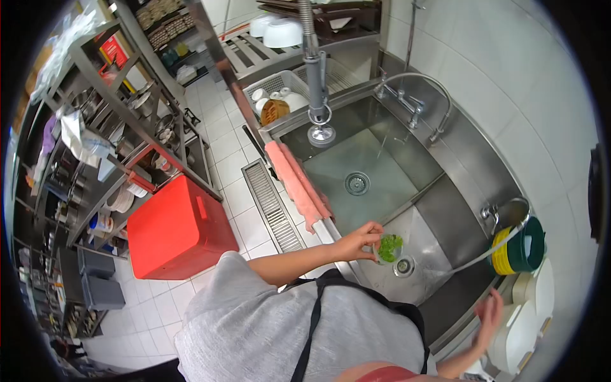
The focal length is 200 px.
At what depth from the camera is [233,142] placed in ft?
5.963

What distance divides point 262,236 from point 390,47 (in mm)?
1418

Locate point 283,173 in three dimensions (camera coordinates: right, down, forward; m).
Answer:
(-0.067, -0.062, 0.606)

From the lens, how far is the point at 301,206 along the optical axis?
1.821 feet

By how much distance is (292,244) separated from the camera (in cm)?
136.6

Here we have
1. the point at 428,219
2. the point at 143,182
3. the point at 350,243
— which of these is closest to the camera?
the point at 350,243

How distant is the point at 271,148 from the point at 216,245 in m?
0.673

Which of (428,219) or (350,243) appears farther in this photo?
(428,219)

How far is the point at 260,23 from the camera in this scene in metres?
0.582

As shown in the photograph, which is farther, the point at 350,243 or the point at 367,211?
the point at 367,211

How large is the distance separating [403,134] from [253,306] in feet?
2.836

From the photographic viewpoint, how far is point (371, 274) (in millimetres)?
818

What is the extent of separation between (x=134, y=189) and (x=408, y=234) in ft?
5.765

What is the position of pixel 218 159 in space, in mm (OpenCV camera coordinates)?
(-827, -332, 1734)

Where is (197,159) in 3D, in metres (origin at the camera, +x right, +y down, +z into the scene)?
(-0.936, -0.300, 1.499)

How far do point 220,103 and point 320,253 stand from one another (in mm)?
2540

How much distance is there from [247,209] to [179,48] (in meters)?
3.031

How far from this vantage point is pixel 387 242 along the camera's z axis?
435mm

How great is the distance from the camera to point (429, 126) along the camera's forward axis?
0.639 meters

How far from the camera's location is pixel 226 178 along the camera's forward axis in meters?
1.654

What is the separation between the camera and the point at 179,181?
102.9 centimetres

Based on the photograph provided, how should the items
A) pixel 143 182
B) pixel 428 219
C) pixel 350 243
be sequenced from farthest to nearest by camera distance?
pixel 143 182 → pixel 428 219 → pixel 350 243
